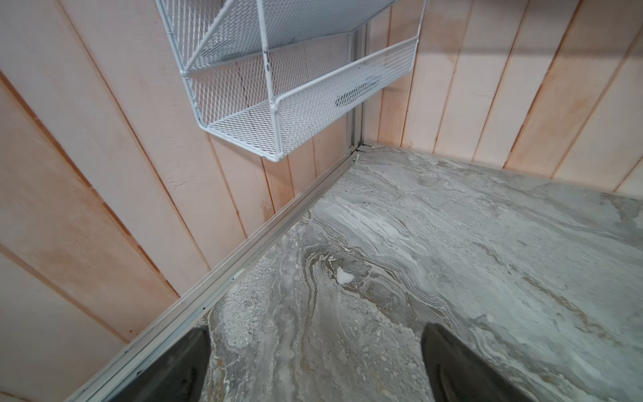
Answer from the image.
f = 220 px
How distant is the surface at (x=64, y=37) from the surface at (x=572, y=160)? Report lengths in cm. About 61.2cm, straight-line.
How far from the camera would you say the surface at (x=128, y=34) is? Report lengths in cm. Maybe 19.1cm.
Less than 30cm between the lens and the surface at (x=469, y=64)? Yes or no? No
